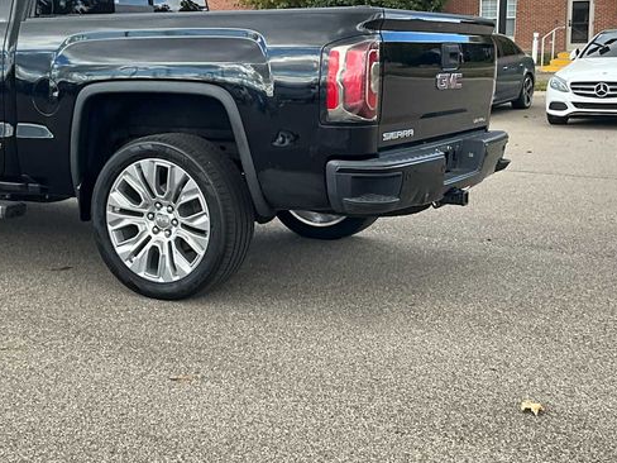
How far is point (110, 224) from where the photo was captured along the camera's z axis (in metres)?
4.87

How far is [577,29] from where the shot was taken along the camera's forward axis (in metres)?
31.7

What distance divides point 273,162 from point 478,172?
4.43 feet

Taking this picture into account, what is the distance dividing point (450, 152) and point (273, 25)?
130 centimetres

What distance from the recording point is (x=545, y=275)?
541 centimetres

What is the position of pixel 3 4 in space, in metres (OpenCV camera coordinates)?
(-1.77, -1.31, 5.09)

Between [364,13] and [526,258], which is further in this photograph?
[526,258]

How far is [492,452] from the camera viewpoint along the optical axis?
3.14 metres

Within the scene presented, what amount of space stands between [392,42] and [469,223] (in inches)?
111

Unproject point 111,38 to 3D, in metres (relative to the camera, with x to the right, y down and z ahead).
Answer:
(-1.04, -1.02, 4.68)

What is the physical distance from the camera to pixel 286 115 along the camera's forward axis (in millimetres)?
4308

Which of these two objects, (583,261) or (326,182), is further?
(583,261)

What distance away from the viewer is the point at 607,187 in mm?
8481

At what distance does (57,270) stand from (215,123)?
1.45 m

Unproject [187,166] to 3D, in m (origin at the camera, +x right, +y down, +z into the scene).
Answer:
(-0.63, -0.34, 4.62)

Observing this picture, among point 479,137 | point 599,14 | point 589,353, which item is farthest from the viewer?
point 599,14

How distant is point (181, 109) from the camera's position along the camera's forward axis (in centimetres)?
496

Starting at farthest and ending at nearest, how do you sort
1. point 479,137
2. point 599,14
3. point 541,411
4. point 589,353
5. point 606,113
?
1. point 599,14
2. point 606,113
3. point 479,137
4. point 589,353
5. point 541,411

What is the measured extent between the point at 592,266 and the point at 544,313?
3.60 ft

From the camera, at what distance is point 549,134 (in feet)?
42.6

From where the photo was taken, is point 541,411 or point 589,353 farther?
point 589,353

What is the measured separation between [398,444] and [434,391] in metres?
0.52

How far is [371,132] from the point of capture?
167 inches
